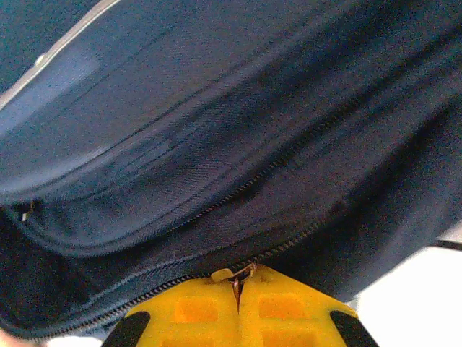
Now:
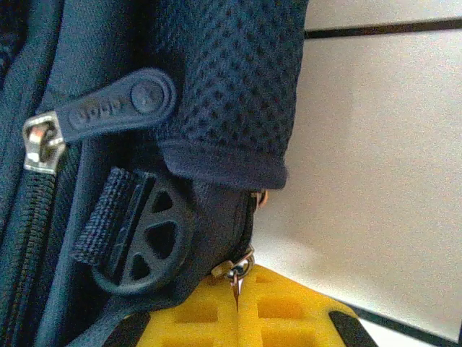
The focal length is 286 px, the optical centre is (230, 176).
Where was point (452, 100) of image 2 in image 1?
out of view
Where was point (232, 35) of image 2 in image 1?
out of view
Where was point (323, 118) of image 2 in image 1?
out of view
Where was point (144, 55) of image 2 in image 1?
out of view
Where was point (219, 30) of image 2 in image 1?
out of view
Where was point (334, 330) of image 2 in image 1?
on the gripper
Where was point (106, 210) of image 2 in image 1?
out of view
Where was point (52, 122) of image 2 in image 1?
out of view
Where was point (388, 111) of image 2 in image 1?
out of view
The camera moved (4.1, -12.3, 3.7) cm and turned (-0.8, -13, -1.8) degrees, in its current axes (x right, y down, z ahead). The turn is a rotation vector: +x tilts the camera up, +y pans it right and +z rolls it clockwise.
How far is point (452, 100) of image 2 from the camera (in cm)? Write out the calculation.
In image 1: out of view, so can't triangulate
Depth by eye: about 8.9 cm
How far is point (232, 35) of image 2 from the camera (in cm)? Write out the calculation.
In image 1: out of view, so can't triangulate
Depth by eye: about 6.3 cm
